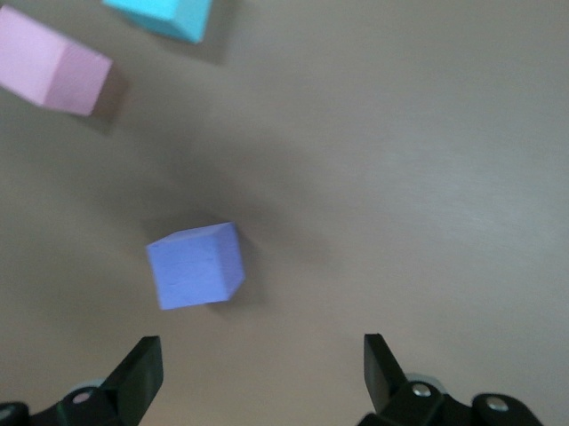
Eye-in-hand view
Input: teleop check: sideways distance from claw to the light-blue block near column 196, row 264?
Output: left: 6.2 cm
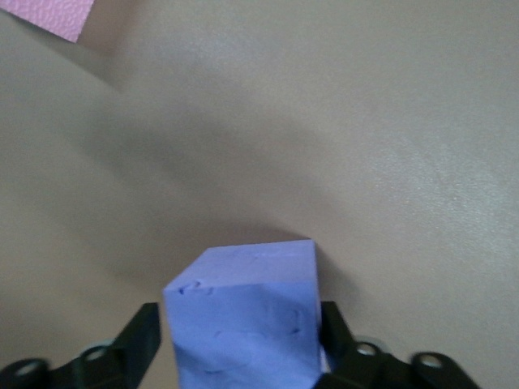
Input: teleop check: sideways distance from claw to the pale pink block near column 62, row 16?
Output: left: 9.6 cm
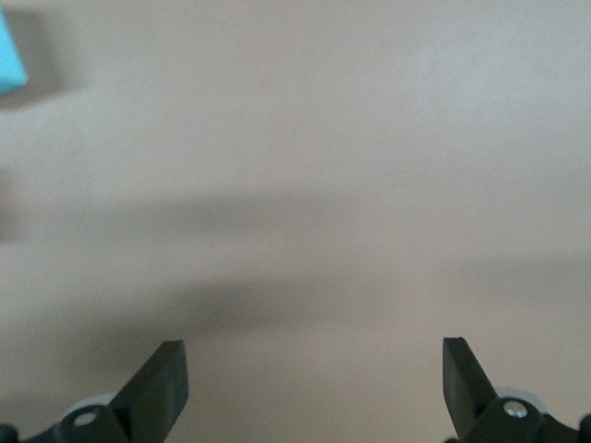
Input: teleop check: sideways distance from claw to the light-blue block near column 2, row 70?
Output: left: 23.2 cm
